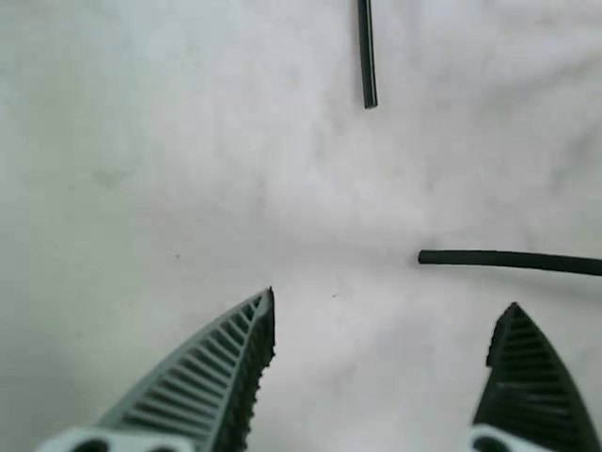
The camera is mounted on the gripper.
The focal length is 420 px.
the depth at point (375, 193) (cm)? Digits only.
14.0
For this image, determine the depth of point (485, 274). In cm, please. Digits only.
14.0
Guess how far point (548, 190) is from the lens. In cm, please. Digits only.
13.4
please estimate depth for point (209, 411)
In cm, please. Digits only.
8.4
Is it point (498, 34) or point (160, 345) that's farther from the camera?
point (160, 345)
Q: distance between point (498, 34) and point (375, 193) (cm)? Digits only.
5.9
